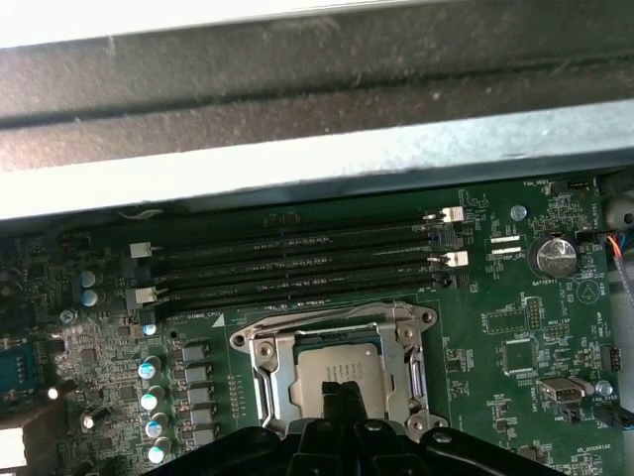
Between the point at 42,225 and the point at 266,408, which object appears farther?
the point at 266,408

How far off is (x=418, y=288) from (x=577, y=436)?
11.5cm

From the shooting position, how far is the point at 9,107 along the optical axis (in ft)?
0.141

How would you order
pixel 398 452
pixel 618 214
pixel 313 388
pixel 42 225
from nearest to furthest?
pixel 398 452
pixel 42 225
pixel 313 388
pixel 618 214

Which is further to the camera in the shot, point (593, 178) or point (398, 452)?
point (593, 178)

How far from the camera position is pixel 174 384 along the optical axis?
0.636 ft

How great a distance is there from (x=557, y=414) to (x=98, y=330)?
23.7cm

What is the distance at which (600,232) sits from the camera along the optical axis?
191 mm

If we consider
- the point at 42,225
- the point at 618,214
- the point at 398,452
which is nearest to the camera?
the point at 398,452

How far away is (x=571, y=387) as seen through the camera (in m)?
0.187

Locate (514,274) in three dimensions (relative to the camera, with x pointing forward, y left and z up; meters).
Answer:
(0.198, -0.100, -0.016)

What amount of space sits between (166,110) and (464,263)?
6.34 inches

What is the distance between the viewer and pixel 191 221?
0.193 meters

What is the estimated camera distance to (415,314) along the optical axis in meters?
0.193

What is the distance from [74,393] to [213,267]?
3.71 inches

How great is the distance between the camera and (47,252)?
19.2 centimetres

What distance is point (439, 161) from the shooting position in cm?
4.6

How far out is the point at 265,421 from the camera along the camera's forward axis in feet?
0.625

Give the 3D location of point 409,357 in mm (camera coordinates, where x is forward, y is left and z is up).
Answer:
(192, -45, -56)

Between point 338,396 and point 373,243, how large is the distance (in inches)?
3.09

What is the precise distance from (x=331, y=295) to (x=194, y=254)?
0.070 meters

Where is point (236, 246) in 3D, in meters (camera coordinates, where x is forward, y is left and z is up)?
(0.192, 0.040, -0.002)

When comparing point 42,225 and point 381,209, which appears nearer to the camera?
point 42,225
